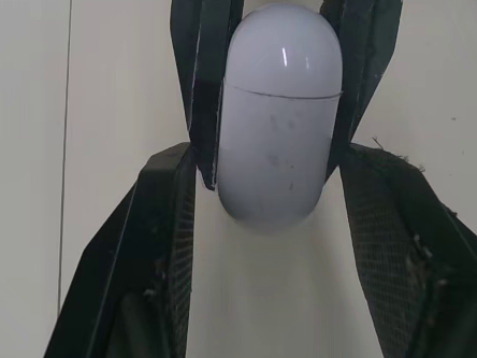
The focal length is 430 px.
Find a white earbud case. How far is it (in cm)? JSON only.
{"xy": [279, 122], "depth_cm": 7.8}
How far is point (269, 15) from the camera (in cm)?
8.2
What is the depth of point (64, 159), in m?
0.261
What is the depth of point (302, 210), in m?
0.087
